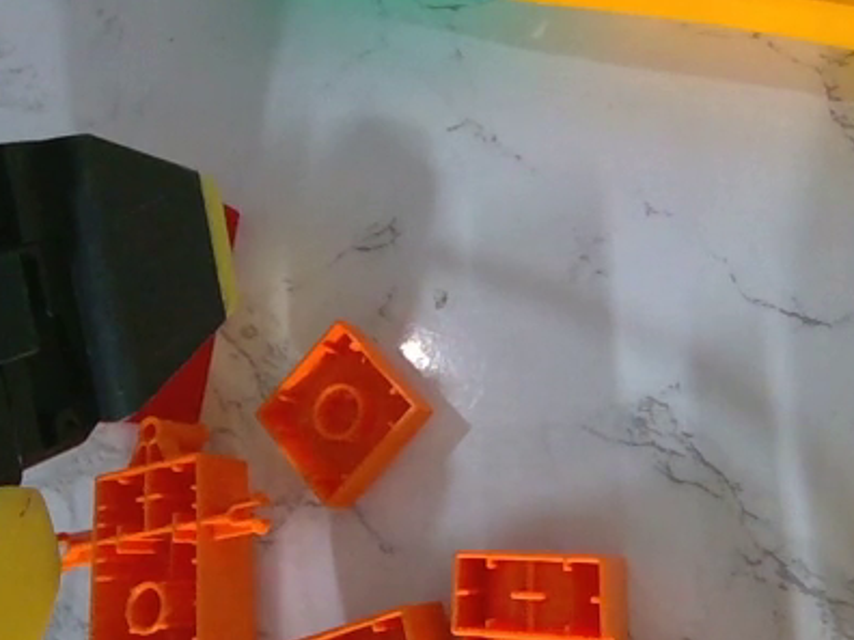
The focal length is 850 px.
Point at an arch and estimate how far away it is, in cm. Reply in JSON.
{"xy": [538, 636], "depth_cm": 16.0}
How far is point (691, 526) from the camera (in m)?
0.174
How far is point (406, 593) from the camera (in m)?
0.192
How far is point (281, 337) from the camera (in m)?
0.228
